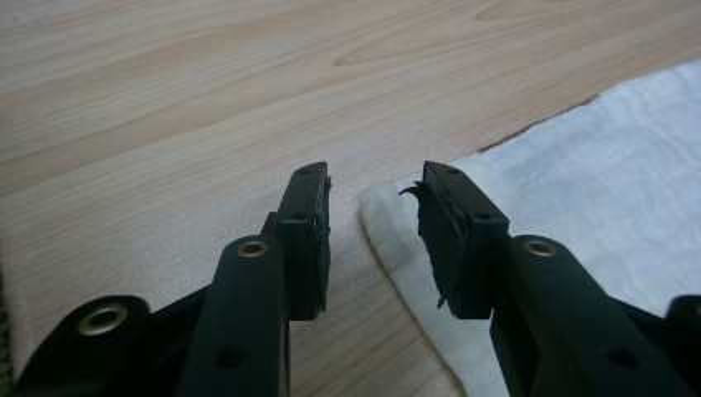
Depth to point column 195, row 232, please. Report lengths in mm. Roughly is fine. Spell it out. one hundred twenty millimetres
the cloth at column 596, row 166 further than 300 millimetres from cam
True or false? false
Need the closer of point column 392, row 153 and point column 577, row 354 to the camera. point column 577, row 354
Please tell me the depth of point column 374, row 366 as seen from the camera. Report lengths in mm. Roughly is fine. Spell it out. one hundred five millimetres
I want to know how far point column 101, row 172 is from the camera. Report lengths in mm. Roughly is fine. Spell it out. one hundred twenty-eight millimetres
